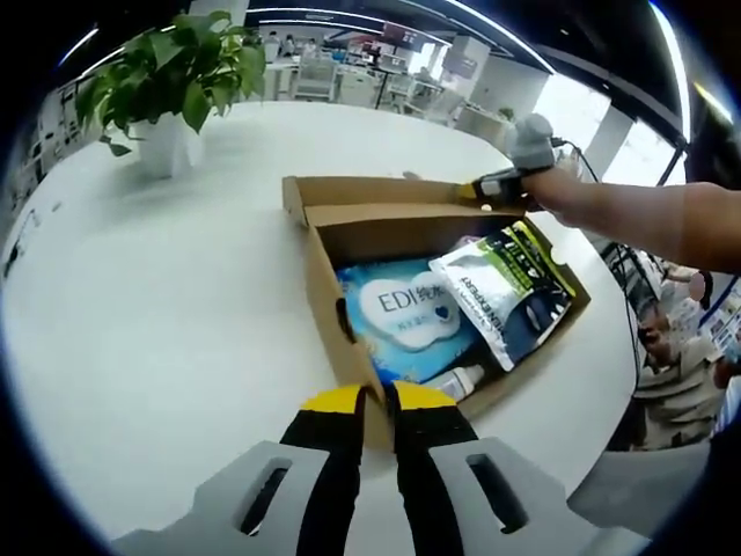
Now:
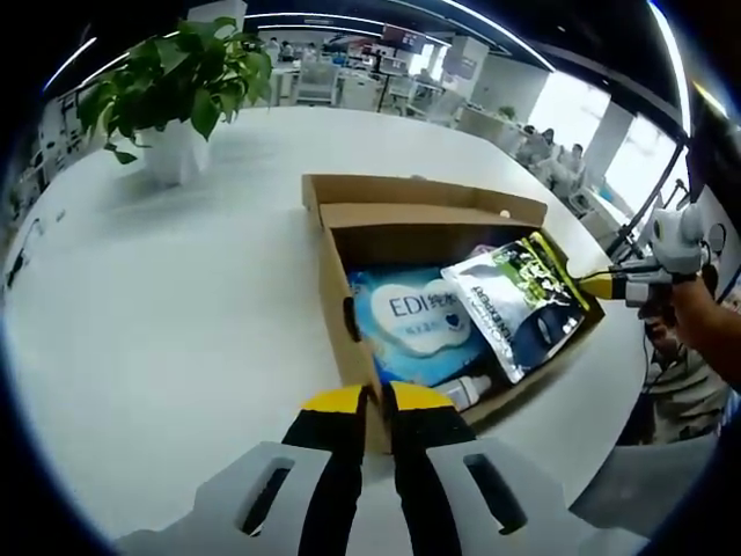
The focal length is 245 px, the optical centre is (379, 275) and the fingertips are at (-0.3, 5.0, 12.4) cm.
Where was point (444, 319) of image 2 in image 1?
[433, 311]
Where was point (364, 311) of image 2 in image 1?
[354, 308]
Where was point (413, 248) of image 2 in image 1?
[400, 241]
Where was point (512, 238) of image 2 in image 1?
[497, 227]
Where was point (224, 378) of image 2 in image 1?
[215, 374]
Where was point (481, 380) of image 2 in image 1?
[474, 370]
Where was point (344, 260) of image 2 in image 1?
[332, 258]
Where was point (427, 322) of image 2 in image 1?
[418, 316]
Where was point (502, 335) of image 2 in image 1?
[492, 325]
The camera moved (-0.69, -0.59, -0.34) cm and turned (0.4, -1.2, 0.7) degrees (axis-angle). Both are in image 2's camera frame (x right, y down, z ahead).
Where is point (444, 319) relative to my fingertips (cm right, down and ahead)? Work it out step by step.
Match in image 1: (433, 311)
Lens distortion: small
With the camera's turn undone = (433, 311) rotated by (-0.4, 1.2, -0.7) degrees = (439, 312)
Disparity in y = 312 - 319 = -7 px, too small to triangulate
Depth by eye ≈ 21.8 cm
Right of the camera ≈ 6.0 cm
Down from the camera ≈ 4.0 cm
Offset = (right, down, depth) - fingertips = (6.0, 4.0, 21.8) - (-0.3, 5.0, 12.4) = (6.3, -1.0, 9.4) cm
Between the fingers? no
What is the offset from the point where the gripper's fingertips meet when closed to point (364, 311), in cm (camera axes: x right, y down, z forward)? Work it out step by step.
Match in image 1: (354, 308)
Lens distortion: small
With the camera's turn undone = (354, 308) rotated by (-0.4, 1.2, -0.7) degrees = (360, 310)
Disparity in x = 360 - 364 = -4 px, too small to triangulate
Depth by eye ≈ 19.7 cm
Right of the camera = (x - centre x) * depth / focal length = (364 - 379) * 19.7 / 245 = -1.2 cm
Down from the camera = (y - centre y) * depth / focal length = (311 - 275) * 19.7 / 245 = 2.9 cm
Offset = (right, down, depth) - fingertips = (-1.2, 2.9, 19.7) - (-0.3, 5.0, 12.4) = (-0.9, -2.1, 7.3) cm
Between the fingers? no
